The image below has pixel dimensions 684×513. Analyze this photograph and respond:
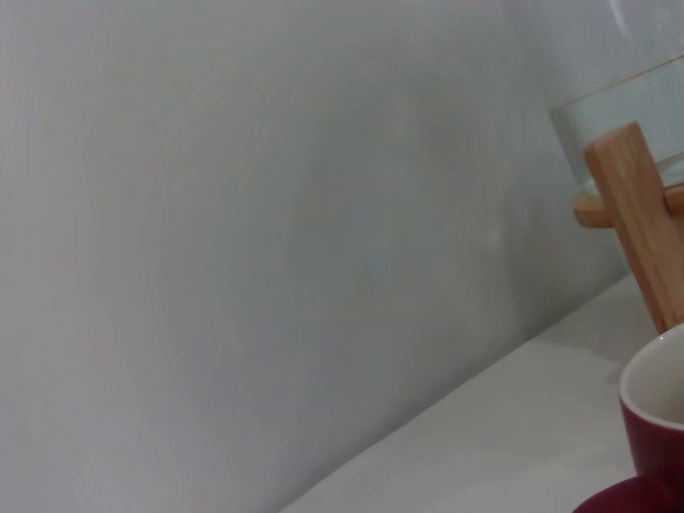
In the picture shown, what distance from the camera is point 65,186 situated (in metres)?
0.378

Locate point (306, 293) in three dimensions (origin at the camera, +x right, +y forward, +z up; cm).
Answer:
(-2.0, 44.3, -2.3)

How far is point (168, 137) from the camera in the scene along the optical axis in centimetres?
40.4

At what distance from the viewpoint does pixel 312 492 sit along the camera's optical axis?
421 mm

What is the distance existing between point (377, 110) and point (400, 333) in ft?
0.532

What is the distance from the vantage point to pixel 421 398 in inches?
18.80

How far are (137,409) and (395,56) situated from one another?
0.300m

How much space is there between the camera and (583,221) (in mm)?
387

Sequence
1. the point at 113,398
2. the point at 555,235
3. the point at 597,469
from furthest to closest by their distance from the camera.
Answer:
the point at 555,235 → the point at 113,398 → the point at 597,469

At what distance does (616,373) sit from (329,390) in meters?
0.182

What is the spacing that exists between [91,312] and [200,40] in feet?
0.597

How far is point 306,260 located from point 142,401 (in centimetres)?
13.7

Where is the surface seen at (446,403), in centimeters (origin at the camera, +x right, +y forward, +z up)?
(7.8, 45.9, -10.1)

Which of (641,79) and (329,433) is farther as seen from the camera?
(329,433)

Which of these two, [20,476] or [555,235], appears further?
[555,235]

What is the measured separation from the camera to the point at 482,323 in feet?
1.645

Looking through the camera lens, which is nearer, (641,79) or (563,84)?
(641,79)

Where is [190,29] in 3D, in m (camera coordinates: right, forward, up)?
(-0.090, 0.411, 0.144)

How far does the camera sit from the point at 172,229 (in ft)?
1.329

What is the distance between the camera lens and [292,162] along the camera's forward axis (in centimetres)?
44.0

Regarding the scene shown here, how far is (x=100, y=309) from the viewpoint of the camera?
15.20 inches

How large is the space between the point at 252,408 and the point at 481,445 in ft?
0.479

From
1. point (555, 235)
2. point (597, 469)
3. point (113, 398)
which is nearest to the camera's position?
point (597, 469)
